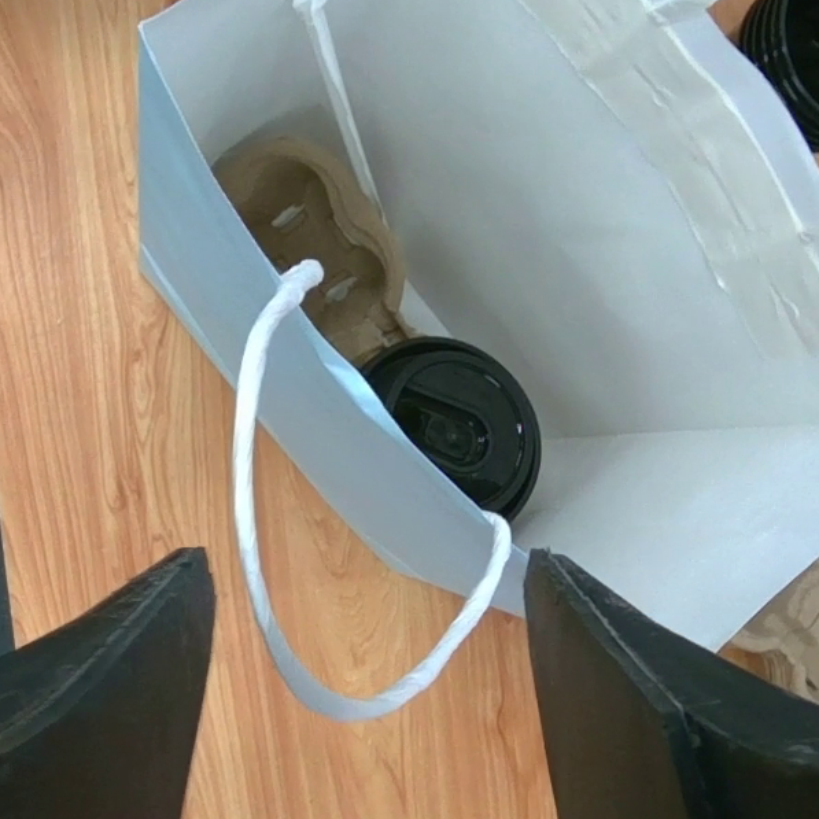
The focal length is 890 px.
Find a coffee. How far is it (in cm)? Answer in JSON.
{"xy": [456, 419], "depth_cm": 37.8}
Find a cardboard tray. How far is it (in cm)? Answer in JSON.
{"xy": [299, 213], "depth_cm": 41.5}
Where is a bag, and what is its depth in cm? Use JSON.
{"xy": [579, 246], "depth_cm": 32.9}
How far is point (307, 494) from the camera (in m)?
0.47
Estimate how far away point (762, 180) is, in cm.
24.3
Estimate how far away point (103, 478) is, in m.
0.45
